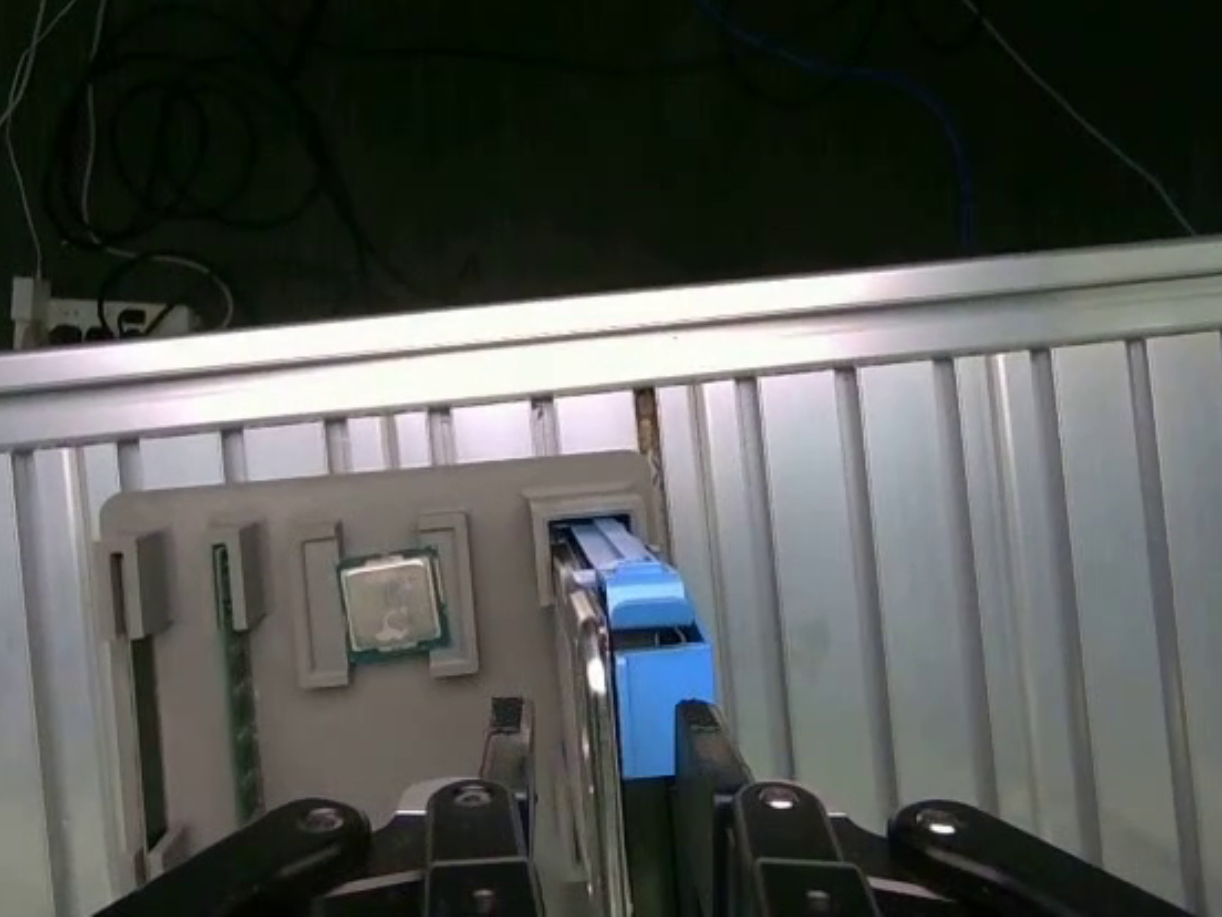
Can you tell how far the processor chip seen at (392, 605) is from the camera?
[A] 13.1 cm [B] 20.3 cm [C] 48.6 cm [D] 31.4 cm
D
Check whether the processor chip seen at (392, 605) measures more than 5 cm from side to side.
[A] Yes [B] No
B
dist the grey holder tray seen at (490, 497) to the ribbed metal worktop seen at (953, 521)?
[A] 18.2 cm [B] 76.9 cm [C] 37.4 cm
A
distance camera the ribbed metal worktop seen at (953, 521)
[A] 34.3 cm [B] 17.4 cm
A
